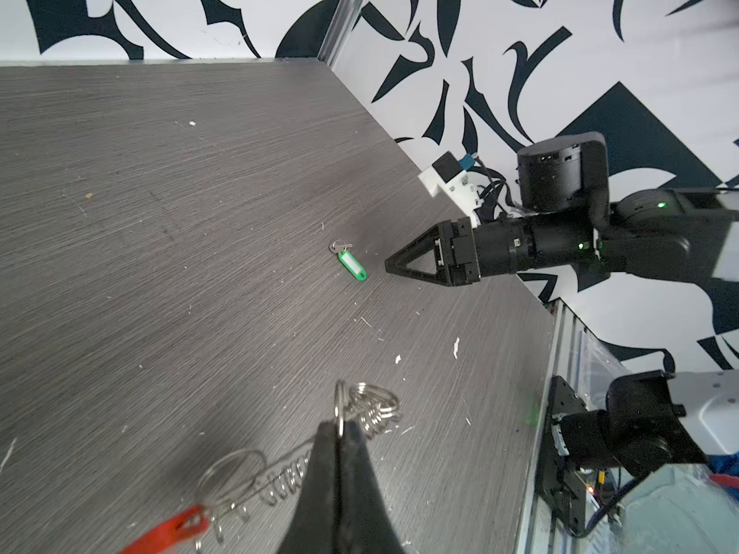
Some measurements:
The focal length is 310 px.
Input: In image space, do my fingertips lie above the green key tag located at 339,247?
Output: no
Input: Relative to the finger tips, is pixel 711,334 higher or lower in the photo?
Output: higher
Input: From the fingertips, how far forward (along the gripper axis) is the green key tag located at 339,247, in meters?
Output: 0.330 m
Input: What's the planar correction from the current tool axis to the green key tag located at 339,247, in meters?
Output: right 0.008 m; down 0.082 m
